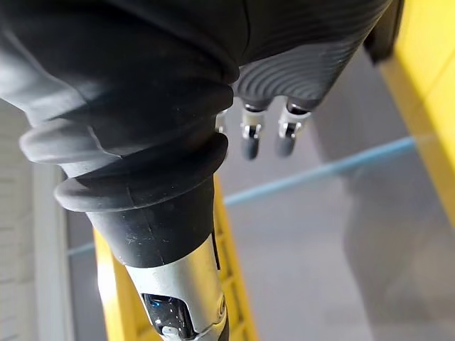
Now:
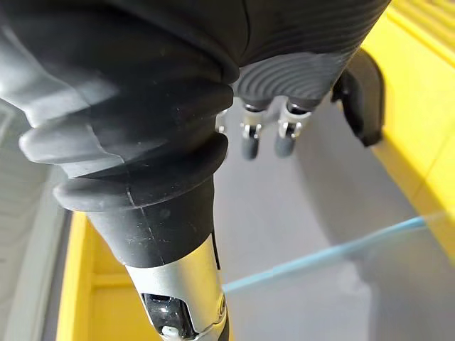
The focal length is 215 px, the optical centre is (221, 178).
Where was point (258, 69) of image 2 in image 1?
on the gripper
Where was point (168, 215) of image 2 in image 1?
on the gripper
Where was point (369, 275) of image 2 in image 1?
[353, 191]
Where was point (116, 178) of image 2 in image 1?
on the gripper
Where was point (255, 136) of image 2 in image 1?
on the gripper
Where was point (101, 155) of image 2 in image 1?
on the gripper
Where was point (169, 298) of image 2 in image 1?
moved
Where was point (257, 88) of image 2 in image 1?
on the gripper
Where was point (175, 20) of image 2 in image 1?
on the gripper
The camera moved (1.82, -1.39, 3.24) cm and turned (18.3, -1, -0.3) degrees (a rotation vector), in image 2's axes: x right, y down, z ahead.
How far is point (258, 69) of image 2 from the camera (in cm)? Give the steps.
Match in image 1: it moves with the camera, so can't triangulate
Depth ≈ 8.5 cm
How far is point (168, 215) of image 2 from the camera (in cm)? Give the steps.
Match in image 1: it moves with the camera, so can't triangulate
Depth ≈ 8.1 cm
